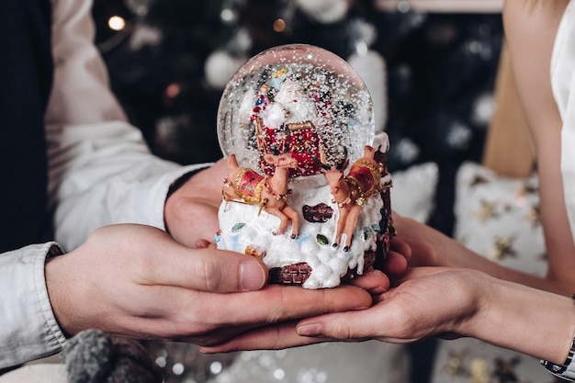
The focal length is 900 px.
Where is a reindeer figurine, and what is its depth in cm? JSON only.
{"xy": [352, 189], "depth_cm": 50.3}
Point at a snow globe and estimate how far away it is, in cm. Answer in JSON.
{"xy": [303, 167], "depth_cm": 52.1}
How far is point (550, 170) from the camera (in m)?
0.684
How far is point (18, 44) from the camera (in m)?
0.649
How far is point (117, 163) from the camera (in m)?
0.706
